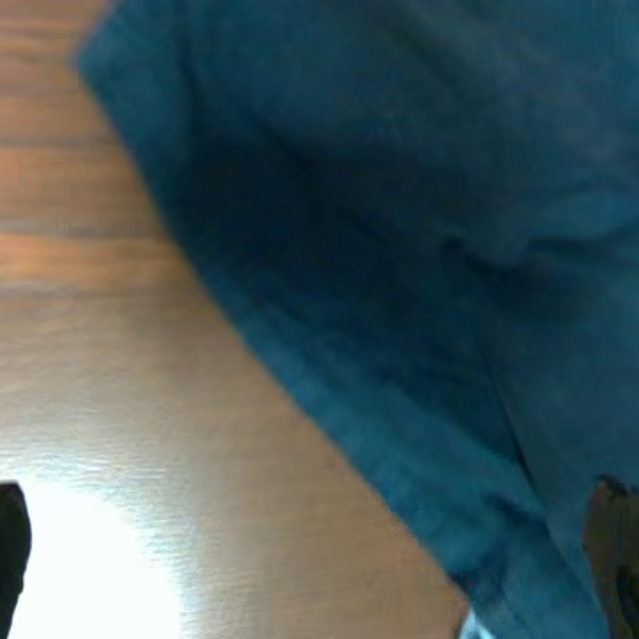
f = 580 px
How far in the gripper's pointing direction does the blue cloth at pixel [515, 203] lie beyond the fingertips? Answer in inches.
5.6
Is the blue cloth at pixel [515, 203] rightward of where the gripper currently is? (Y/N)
Y
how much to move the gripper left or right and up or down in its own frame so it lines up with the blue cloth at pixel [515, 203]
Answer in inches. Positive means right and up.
[3.1, 0.8]
